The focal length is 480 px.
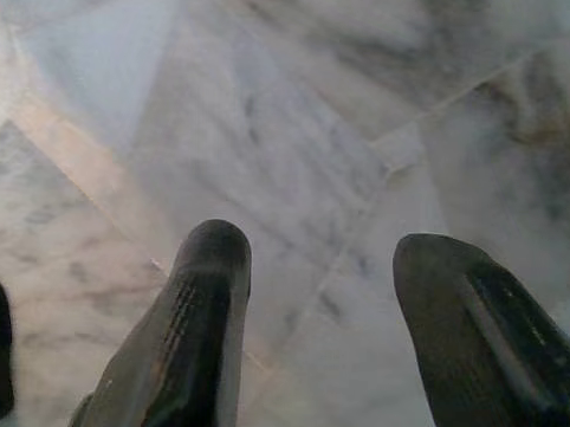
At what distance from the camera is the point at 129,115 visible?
2.139ft

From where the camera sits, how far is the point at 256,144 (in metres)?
0.658

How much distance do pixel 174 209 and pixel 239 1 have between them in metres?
0.303

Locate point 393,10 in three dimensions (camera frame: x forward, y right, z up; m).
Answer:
(0.669, 0.150, 0.282)

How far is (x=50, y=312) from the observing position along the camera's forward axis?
64.2 cm

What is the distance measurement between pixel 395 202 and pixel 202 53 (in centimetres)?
33.7

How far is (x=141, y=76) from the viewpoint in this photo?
0.654 m

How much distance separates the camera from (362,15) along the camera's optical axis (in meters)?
0.667

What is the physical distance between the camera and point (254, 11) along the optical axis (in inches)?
26.05

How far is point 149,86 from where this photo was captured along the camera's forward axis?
0.654 m

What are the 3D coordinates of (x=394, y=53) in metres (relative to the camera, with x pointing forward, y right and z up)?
(0.669, 0.151, 0.221)

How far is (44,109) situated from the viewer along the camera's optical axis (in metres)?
0.649

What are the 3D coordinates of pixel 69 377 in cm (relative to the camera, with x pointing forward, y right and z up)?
(64.0, -29.7, -22.6)

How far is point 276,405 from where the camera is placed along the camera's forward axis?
0.648m

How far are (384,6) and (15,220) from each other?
0.592 m

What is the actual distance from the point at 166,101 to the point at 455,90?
402 millimetres

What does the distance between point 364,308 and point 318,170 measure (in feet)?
0.649

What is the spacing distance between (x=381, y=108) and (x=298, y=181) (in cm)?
15.3
